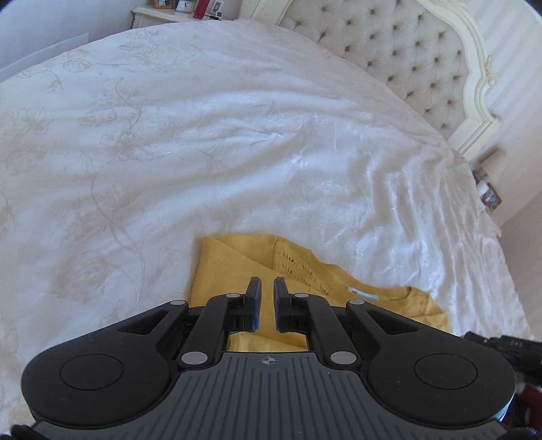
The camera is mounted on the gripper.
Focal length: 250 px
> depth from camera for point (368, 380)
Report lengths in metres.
It's 0.051 m away.
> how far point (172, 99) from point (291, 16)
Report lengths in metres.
It's about 1.277 m.
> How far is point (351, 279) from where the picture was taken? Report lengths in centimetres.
That's 31.3 cm.
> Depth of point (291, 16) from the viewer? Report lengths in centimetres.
Close to 108.2 cm.
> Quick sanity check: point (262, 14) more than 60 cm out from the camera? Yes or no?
Yes.
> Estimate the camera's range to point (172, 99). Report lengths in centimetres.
Approximately 35.8 cm.
